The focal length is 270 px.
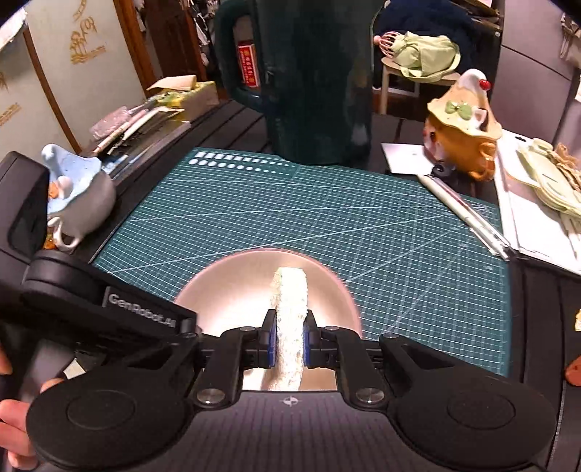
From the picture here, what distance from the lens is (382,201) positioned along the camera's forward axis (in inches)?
10.75

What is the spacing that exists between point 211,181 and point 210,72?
2113 millimetres

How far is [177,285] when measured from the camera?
0.776 ft

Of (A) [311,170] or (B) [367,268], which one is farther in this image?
(A) [311,170]

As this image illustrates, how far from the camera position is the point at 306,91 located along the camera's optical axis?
257 millimetres

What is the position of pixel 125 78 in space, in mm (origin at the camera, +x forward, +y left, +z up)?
(1242, 1089, 1146)

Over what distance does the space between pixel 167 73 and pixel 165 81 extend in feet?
7.449

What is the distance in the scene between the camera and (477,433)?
0.035m

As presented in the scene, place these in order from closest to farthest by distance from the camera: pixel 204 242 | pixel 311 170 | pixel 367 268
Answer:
pixel 367 268, pixel 204 242, pixel 311 170

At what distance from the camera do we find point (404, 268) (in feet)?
0.728

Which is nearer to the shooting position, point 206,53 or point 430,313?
point 430,313

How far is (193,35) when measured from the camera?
1450 millimetres

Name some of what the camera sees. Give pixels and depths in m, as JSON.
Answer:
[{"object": "sponge", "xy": [289, 316], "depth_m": 0.120}]

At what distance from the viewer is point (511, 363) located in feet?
0.499

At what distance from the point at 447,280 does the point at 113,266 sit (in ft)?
1.126

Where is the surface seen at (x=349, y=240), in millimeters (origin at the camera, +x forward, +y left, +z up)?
(247, -54, 12)

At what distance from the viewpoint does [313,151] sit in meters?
0.310

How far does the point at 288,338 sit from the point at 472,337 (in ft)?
0.532
